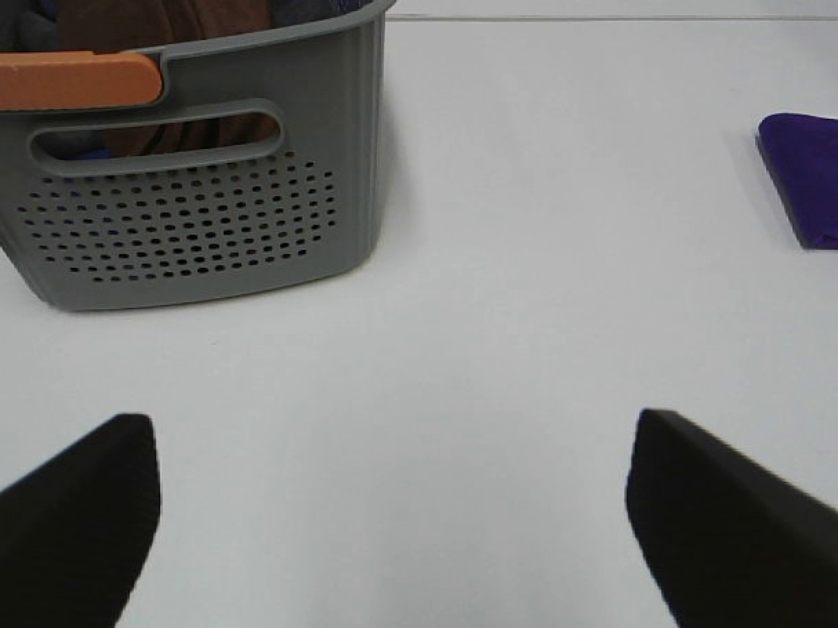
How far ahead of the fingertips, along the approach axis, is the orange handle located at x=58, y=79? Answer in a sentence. The along-axis distance from the fingertips to the orange handle located at x=58, y=79 works out to 7.7 in.
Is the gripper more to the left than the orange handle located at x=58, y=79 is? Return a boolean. false
